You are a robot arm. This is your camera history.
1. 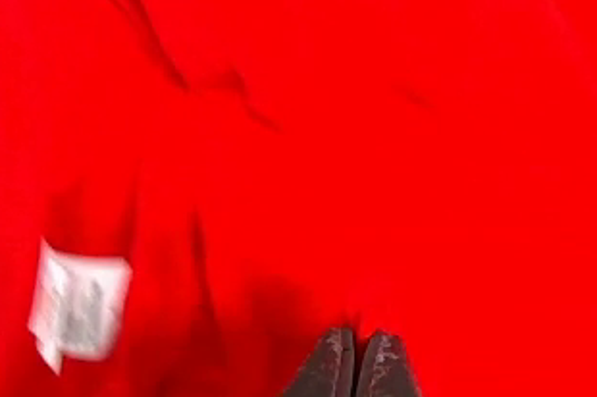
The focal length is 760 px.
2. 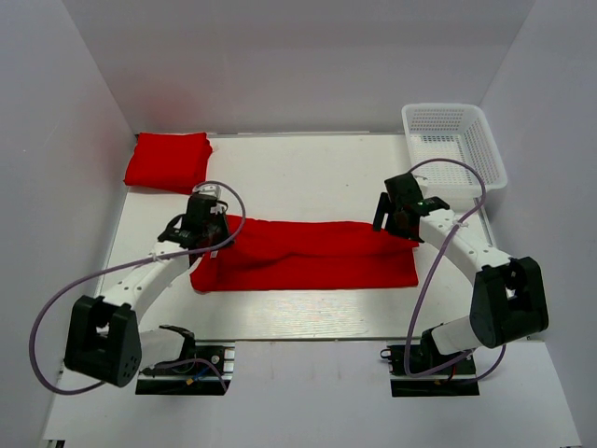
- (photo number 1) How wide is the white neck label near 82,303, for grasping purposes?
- 23 millimetres
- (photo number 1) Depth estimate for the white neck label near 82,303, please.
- 195 millimetres
